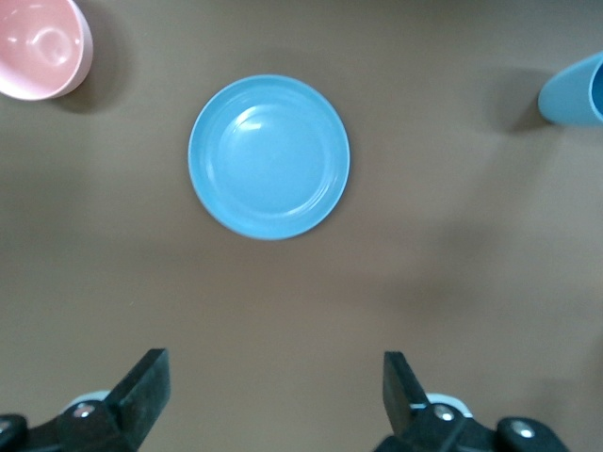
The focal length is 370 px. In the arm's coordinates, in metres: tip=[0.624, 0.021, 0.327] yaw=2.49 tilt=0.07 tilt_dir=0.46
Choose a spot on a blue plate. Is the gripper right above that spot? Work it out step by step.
Blue plate: at (269, 156)
Spot straight below the gripper: (301, 228)
Gap right in the picture ≈ -0.039 m
Gap up in the picture ≈ 0.094 m
Picture right, in the arm's axes = (cos(yaw), sin(yaw)) = (cos(2.49), sin(2.49)) = (-0.795, 0.606)
Picture up, in the arm's axes = (-sin(yaw), cos(yaw)) = (-0.606, -0.795)
Move = gap right × picture right + gap up × picture up = -0.039 × (-0.795, 0.606) + 0.094 × (-0.606, -0.795) = (-0.026, -0.098) m
New position = tip + move = (0.624, 0.021) + (-0.026, -0.098) = (0.598, -0.077) m
Distance to move = √((-0.026)² + (-0.098)²) = 0.101 m
Lined up (within 0.02 m)? 0.101 ≥ 0.02, so no
